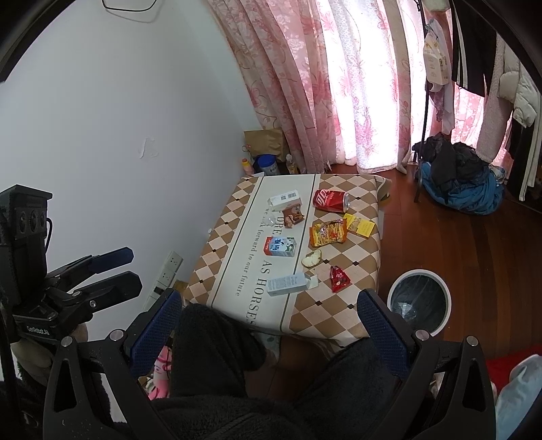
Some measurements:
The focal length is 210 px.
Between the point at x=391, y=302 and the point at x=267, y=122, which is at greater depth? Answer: the point at x=267, y=122
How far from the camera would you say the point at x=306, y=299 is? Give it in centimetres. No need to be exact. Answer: roughly 50cm
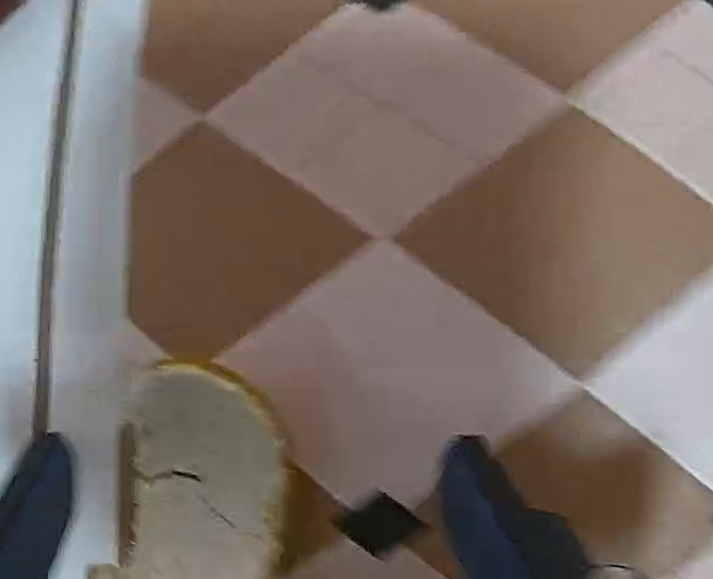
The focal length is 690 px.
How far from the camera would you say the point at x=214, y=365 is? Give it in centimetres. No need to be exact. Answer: roughly 14cm
